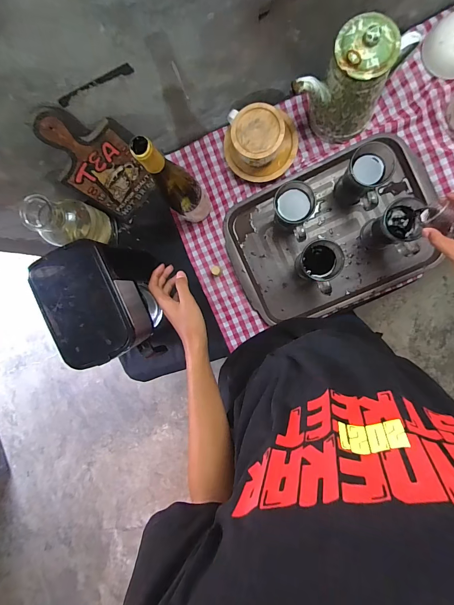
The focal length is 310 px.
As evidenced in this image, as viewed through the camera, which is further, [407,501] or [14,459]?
[14,459]

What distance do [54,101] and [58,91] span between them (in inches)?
0.82

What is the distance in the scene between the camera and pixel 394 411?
0.27 metres

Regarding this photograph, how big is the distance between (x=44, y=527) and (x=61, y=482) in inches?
9.17

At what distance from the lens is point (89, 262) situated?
0.49m

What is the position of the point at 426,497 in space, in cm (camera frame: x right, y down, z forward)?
(12.9, 12.5, 19.9)

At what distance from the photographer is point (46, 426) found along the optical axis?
160.6 cm

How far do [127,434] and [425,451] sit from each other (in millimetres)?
1582

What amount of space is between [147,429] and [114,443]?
18.3 centimetres

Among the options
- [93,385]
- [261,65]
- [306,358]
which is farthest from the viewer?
[93,385]

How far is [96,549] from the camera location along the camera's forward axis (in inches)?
61.82

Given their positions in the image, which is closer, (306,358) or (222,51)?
(306,358)

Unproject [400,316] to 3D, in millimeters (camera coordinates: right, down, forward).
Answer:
(779, 65, 1389)

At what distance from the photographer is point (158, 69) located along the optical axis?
0.49 metres

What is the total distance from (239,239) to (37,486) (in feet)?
5.72

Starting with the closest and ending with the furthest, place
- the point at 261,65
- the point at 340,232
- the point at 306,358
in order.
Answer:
the point at 306,358 → the point at 261,65 → the point at 340,232

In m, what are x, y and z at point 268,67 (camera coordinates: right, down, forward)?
(0.080, -0.454, 0.597)

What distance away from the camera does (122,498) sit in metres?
1.58

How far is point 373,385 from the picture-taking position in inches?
12.71

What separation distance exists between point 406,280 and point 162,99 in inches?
24.01

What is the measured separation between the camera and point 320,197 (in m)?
0.69

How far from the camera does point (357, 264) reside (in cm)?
68.6

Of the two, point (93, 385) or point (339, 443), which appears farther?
point (93, 385)
